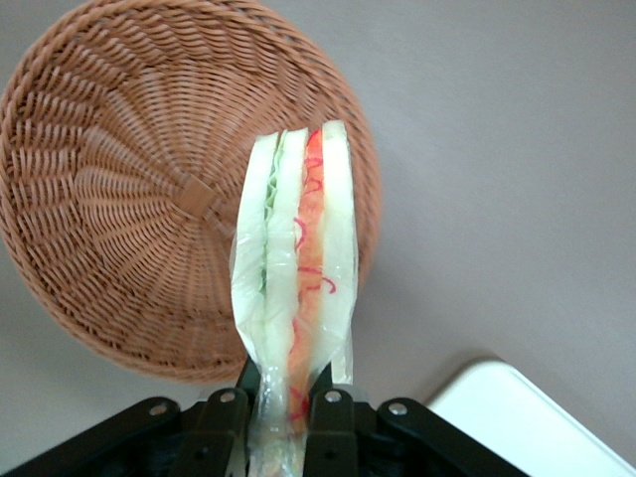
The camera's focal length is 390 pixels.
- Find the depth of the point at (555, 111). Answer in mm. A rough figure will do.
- ~310 mm
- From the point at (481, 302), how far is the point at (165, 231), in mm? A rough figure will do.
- ~285 mm
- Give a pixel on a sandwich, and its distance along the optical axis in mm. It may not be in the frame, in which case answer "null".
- (295, 288), 135 mm
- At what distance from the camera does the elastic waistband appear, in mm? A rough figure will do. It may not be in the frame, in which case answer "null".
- null
